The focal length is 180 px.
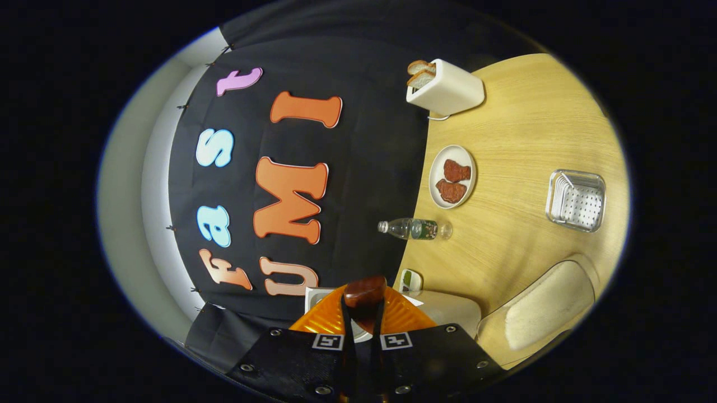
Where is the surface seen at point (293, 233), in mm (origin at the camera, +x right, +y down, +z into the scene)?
(-301, 142, 752)

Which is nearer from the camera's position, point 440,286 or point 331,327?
point 331,327

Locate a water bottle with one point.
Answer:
[414, 228]

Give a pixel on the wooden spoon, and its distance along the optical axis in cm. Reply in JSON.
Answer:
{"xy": [364, 294], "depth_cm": 9.1}

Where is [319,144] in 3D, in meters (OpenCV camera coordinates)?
(-0.170, -0.280, 0.685)

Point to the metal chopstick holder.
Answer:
(577, 200)

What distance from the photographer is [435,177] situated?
1.963ft

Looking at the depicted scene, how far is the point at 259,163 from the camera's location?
2.156 ft

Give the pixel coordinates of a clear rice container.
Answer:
(537,313)

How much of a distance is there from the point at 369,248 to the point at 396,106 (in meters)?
0.758

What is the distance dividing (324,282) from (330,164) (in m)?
0.660

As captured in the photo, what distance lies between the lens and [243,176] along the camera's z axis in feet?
2.164

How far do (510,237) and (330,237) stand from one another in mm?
685

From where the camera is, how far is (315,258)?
2.626 ft

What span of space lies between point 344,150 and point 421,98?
388 millimetres

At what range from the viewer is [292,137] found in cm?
65.7

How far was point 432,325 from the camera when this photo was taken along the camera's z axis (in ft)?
0.217

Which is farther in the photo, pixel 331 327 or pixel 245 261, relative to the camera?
pixel 245 261

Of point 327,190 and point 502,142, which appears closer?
point 502,142

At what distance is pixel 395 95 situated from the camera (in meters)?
0.673

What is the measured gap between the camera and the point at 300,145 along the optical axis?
0.672m
